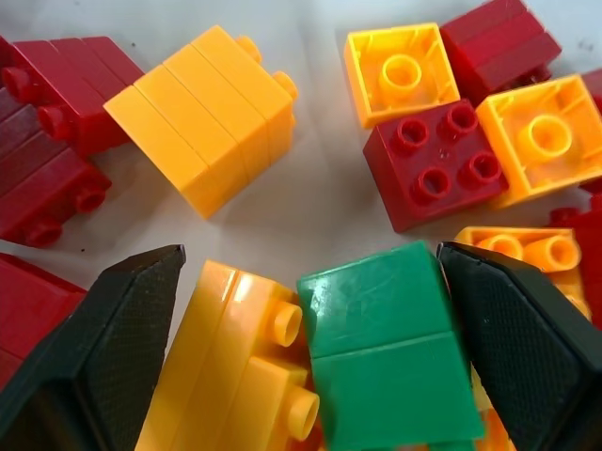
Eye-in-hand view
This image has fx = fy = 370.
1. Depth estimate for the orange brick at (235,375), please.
about 7.6cm
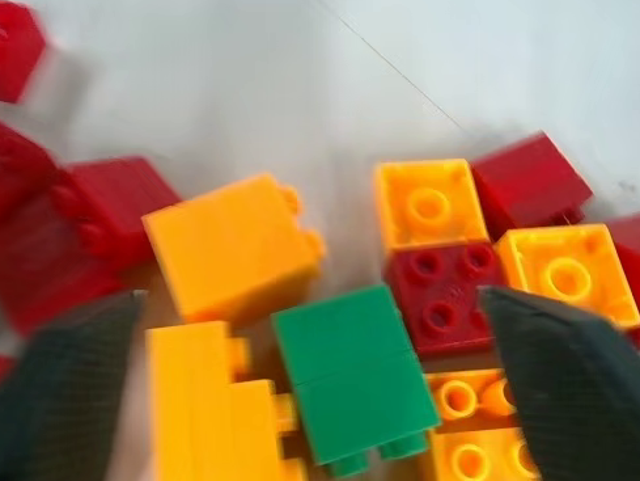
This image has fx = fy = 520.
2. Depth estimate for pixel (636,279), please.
about 14.5cm
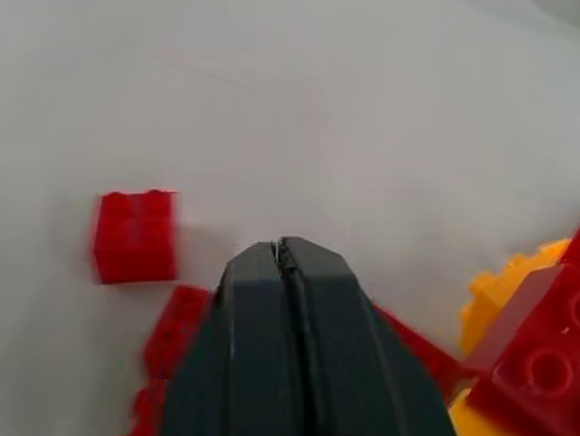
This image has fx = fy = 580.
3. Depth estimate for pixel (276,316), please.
about 6.9cm
